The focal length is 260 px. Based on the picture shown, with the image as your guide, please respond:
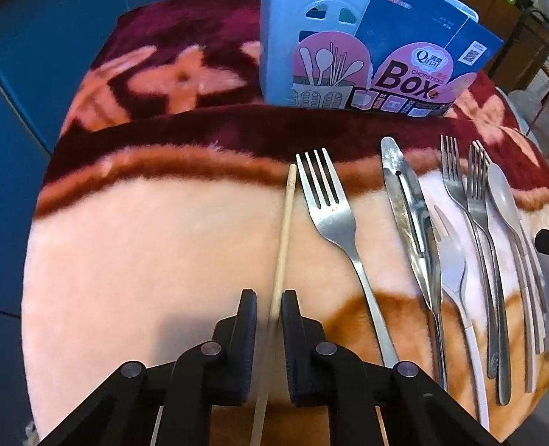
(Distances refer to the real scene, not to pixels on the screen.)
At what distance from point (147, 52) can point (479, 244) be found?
0.345 metres

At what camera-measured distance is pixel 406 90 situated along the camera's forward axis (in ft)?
0.529

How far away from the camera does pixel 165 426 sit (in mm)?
41

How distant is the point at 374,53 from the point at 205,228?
0.149 meters

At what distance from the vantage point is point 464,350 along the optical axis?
0.114 metres

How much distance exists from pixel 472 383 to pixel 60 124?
395mm

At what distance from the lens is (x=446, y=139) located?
0.162 m

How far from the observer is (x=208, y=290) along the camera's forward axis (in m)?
0.124

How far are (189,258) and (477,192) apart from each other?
0.687 ft

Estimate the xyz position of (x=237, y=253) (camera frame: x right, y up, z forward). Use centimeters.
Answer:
(-1.9, -1.6, 13.2)

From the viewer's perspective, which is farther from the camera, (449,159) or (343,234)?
(449,159)

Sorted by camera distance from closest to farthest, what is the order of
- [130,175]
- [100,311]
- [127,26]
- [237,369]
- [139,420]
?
[139,420], [237,369], [100,311], [130,175], [127,26]

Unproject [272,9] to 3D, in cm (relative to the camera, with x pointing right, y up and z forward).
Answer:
(-0.1, 12.5, 11.6)

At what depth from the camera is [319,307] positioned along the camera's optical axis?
0.408ft

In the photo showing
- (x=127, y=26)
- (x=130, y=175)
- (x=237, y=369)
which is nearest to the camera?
(x=237, y=369)

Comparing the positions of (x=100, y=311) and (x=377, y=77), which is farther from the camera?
(x=377, y=77)

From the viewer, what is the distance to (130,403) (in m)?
0.046

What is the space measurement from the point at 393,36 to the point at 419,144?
0.089 metres

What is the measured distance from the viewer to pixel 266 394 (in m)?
0.105

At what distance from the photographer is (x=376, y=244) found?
140 mm

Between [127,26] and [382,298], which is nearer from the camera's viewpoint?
[382,298]

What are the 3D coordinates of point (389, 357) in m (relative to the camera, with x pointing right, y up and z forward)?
(0.060, -0.070, 0.114)

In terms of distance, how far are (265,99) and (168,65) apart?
4.09 inches
